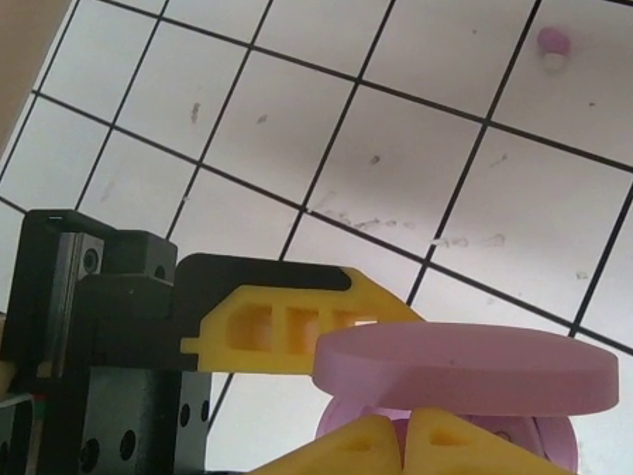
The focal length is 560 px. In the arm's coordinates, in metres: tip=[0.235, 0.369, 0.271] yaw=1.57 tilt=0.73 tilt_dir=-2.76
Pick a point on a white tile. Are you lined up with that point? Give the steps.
White tile: pixel (457, 20)
Where the gripper would land if lowered straight down: (536, 377)
Gap right in the picture ≈ -0.035 m
Gap up in the picture ≈ 0.238 m
Picture right, in the arm's axes = (cos(yaw), sin(yaw)) = (cos(1.57), sin(1.57)) = (0.001, 1.000)
Picture up, in the arm's axes = (-sin(yaw), cos(yaw)) = (-1.000, 0.001)
Move = gap right × picture right + gap up × picture up = -0.035 × (0.001, 1.000) + 0.238 × (-1.000, 0.001) = (-0.238, -0.035) m
Goal = tip + move = (0.235, 0.369) + (-0.238, -0.035) = (-0.003, 0.334) m
Length of the move = √((-0.238)² + (-0.035)²) = 0.241 m
Lined up (within 0.02 m)? 0.241 ≥ 0.02, so no
